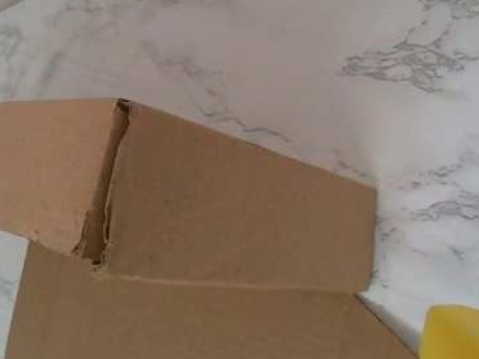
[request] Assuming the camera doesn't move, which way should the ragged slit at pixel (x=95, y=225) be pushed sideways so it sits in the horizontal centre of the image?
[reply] Right
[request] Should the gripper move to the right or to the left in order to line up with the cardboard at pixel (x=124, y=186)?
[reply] Left
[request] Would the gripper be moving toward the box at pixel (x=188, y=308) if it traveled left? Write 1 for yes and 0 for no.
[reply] 1
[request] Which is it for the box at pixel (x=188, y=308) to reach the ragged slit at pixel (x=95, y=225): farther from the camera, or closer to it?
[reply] Closer
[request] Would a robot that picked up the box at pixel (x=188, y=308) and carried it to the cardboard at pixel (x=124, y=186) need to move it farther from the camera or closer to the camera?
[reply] Closer
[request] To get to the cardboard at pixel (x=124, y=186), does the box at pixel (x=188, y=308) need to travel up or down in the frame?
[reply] Up
